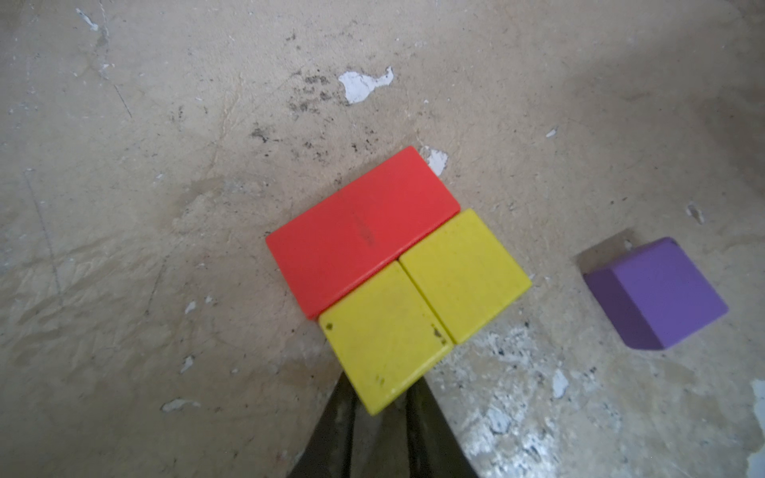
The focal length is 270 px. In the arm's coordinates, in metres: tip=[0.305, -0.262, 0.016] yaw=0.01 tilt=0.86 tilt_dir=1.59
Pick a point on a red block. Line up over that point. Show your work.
Red block: pixel (346, 238)
Spot straight below the gripper: (378, 390)
Offset right in the picture ≈ -0.011 m
Offset up in the picture ≈ 0.043 m
Picture right, in the arm's axes = (cos(yaw), sin(yaw)) = (cos(0.01), sin(0.01)) = (1.000, 0.010)
Picture up, in the arm's axes = (-sin(yaw), cos(yaw)) = (-0.010, 1.000)
Move = offset right * picture right + offset up * picture up = -0.011 * (1.000, 0.010) + 0.043 * (-0.010, 1.000) = (-0.011, 0.043) m
Goal = tip + move = (0.305, -0.262) + (-0.011, 0.043) = (0.294, -0.219) m
Length of the move = sqrt((-0.011)^2 + 0.043^2) = 0.044 m
Lined up before the move (within 0.02 m)? 0.044 >= 0.02, so no
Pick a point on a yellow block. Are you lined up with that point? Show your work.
Yellow block: pixel (466, 274)
Spot straight below the gripper: (378, 390)
Offset right in the picture ≈ 0.027 m
Offset up in the picture ≈ 0.032 m
Picture right, in the arm's axes = (cos(yaw), sin(yaw)) = (cos(0.01), sin(0.01)) = (1.000, 0.010)
Picture up, in the arm's axes = (-sin(yaw), cos(yaw)) = (-0.010, 1.000)
Move = offset right * picture right + offset up * picture up = 0.027 * (1.000, 0.010) + 0.032 * (-0.010, 1.000) = (0.027, 0.032) m
Goal = tip + move = (0.305, -0.262) + (0.027, 0.032) = (0.332, -0.230) m
Length of the move = sqrt(0.027^2 + 0.032^2) = 0.042 m
Lined up (within 0.02 m)? 0.042 >= 0.02, so no
